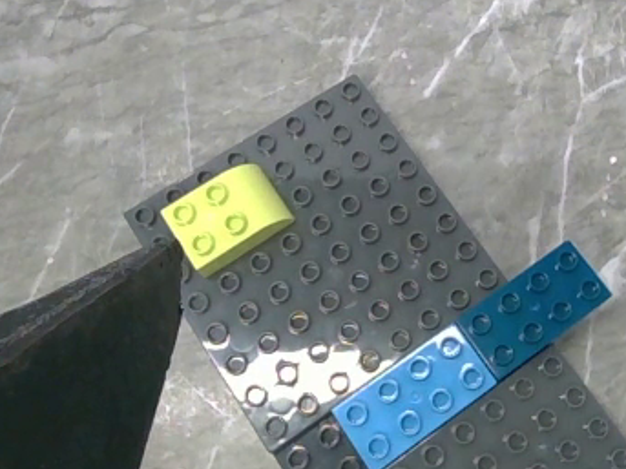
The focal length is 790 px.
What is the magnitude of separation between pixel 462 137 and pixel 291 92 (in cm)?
9.2

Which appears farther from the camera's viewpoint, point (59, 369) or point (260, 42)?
point (260, 42)

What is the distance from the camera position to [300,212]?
37.3 centimetres

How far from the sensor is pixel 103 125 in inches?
16.39

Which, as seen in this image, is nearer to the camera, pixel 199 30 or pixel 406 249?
pixel 406 249

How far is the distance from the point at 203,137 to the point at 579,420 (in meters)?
0.226

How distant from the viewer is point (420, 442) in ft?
1.111

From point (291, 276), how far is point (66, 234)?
115 millimetres

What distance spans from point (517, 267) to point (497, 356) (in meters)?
0.058

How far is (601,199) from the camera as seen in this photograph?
38.0cm

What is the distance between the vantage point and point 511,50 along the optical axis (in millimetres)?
406

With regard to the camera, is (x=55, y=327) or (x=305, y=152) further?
(x=305, y=152)

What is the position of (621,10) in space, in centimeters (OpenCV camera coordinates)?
(17.0, -12.4, 40.7)

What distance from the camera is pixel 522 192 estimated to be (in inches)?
15.16

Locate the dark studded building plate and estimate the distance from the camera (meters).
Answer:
(398,187), 0.371 meters

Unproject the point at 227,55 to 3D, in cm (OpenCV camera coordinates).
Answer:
(-4.4, -9.5, 42.1)

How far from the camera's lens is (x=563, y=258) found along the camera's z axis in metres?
0.342

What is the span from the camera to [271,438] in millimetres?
349
